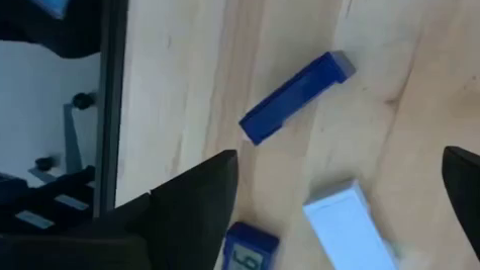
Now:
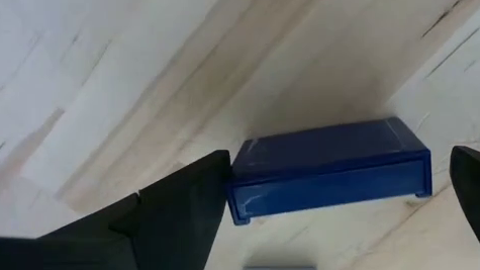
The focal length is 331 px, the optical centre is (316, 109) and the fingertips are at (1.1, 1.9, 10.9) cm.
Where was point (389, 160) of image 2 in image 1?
[313, 66]
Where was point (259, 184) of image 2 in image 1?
[254, 115]
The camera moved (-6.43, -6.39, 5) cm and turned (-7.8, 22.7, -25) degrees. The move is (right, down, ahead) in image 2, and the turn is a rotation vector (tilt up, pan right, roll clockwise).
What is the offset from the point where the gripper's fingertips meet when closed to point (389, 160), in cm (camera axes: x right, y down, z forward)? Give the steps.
In image 1: (313, 66)
Lens distortion: small
Without the rotation = (313, 66) rotated by (7.8, -22.7, 25) degrees = (208, -12)
Parallax in x = 208 - 389 = -181 px
Pixels from centre = 208 - 316 = -108 px
Depth = (focal length * move right - pixels from centre * move ahead) / parallax = (331 * (-6.43) - (-108) * 5) / (-181) = (-2128.33 - (-540)) / (-181) = -1588.33 / (-181) = 8.8 cm
Right of the camera = (x - centre x) * depth / focal length = (389 - 316) * 8.8 / 331 = 1.9 cm
Down from the camera = (y - centre y) * depth / focal length = (160 - 109) * 8.8 / 331 = 1.4 cm
Offset = (right, down, depth) - fingertips = (1.9, 1.4, 8.8) - (1.1, 1.9, 10.9) = (0.8, -0.5, -2.1) cm
Between the fingers? maybe
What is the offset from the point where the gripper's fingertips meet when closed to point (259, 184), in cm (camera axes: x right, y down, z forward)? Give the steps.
In image 1: (254, 115)
Lens distortion: small
Without the rotation = (254, 115) rotated by (7.8, -22.7, 25) degrees = (116, 4)
Parallax in y = 4 - 184 = -180 px
Pixels from centre = 4 - 109 = -105 px
Depth = (focal length * move down - pixels from centre * move ahead) / parallax = (331 * (-6.39) - (-105) * 5) / (-180) = (-2115.09 - (-525)) / (-180) = -1590.09 / (-180) = 8.8 cm
Right of the camera = (x - centre x) * depth / focal length = (259 - 316) * 8.8 / 331 = -1.5 cm
Down from the camera = (y - centre y) * depth / focal length = (184 - 109) * 8.8 / 331 = 2.0 cm
Offset = (right, down, depth) - fingertips = (-1.5, 2.0, 8.8) - (1.1, 1.9, 10.9) = (-2.6, 0.1, -2.1) cm
Between the fingers? maybe
